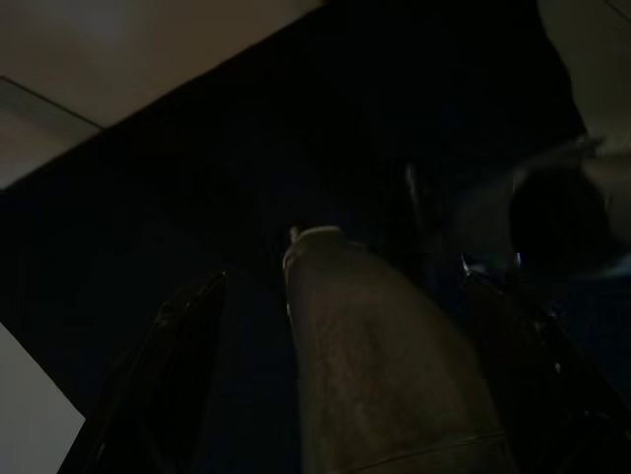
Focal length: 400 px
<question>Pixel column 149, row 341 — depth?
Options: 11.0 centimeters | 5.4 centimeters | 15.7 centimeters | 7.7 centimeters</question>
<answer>7.7 centimeters</answer>
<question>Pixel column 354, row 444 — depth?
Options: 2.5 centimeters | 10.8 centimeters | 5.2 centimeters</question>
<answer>10.8 centimeters</answer>
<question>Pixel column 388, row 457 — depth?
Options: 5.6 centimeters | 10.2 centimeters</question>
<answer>10.2 centimeters</answer>
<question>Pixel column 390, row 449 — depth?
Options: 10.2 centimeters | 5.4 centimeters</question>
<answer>10.2 centimeters</answer>
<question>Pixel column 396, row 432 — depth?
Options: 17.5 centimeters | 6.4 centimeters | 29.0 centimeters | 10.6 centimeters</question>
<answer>10.6 centimeters</answer>
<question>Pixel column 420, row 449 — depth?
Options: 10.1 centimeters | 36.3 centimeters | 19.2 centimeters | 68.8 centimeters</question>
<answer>10.1 centimeters</answer>
